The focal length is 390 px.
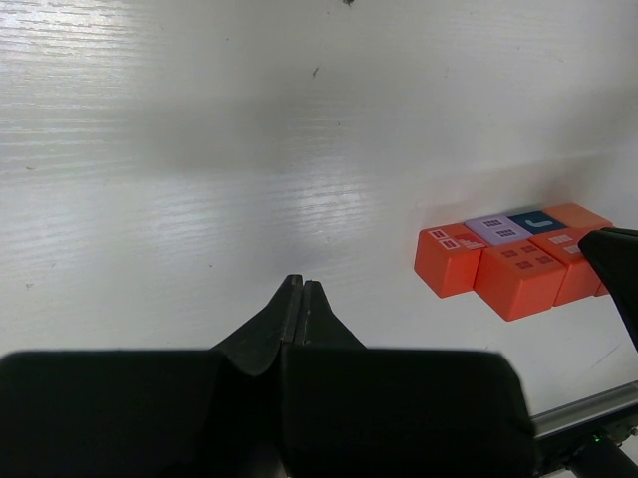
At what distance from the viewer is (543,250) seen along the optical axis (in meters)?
0.209

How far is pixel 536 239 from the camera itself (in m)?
0.216

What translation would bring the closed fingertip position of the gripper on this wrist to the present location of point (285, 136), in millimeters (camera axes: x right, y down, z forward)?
(-9, -64, 26)

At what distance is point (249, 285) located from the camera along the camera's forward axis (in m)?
0.210

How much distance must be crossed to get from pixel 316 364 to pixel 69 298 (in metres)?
0.187

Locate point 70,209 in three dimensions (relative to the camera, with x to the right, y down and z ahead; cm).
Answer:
(-10.3, -1.4, 16.1)

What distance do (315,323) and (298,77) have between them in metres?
0.112

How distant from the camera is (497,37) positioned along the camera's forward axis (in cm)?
18.5

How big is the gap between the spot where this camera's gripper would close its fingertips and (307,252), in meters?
0.063

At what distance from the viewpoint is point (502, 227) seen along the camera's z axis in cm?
23.1

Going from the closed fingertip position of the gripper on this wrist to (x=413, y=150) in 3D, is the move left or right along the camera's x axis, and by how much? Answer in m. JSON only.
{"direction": "right", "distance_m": 0.054}

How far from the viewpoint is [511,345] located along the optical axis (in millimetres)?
330

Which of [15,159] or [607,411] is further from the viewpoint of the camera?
[607,411]

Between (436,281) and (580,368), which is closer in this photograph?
(436,281)

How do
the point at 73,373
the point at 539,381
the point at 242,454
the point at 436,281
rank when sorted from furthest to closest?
the point at 539,381, the point at 436,281, the point at 242,454, the point at 73,373

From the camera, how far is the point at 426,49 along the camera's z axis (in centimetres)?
17.6

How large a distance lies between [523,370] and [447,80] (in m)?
0.292

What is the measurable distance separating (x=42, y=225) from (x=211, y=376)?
16.1 cm

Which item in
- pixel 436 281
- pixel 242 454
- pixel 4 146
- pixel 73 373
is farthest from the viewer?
pixel 436 281

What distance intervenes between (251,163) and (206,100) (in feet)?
0.108

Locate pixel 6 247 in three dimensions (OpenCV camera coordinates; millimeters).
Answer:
(-129, 2, 160)

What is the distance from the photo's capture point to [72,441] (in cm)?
3.0

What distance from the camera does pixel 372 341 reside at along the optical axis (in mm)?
267

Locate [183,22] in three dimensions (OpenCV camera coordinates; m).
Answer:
(-0.049, -0.080, 0.141)

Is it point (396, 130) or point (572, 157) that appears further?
point (572, 157)

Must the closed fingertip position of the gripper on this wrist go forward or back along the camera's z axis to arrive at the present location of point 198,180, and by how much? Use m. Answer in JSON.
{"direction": "forward", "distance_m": 0.023}

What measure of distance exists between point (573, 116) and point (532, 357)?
22.4 centimetres
